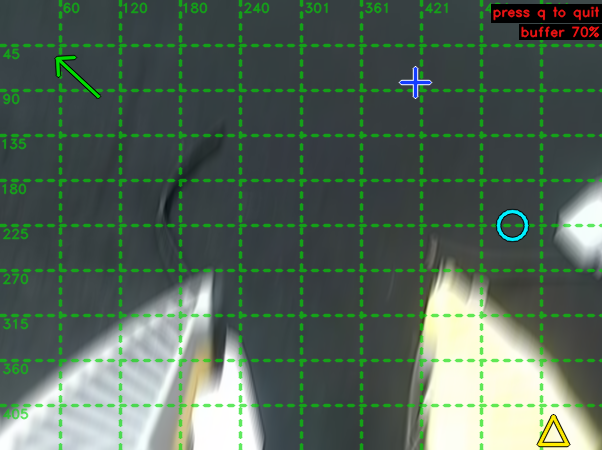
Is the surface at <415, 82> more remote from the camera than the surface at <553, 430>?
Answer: yes
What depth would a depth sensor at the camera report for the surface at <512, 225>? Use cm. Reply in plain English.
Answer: Approximately 28.6 cm.
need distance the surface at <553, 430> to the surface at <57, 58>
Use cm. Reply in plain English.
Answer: Estimated: 29.3 cm.
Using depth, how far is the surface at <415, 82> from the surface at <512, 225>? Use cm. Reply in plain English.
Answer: Close to 9.3 cm.
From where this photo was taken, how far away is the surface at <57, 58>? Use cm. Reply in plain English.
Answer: Depth: 31.0 cm.
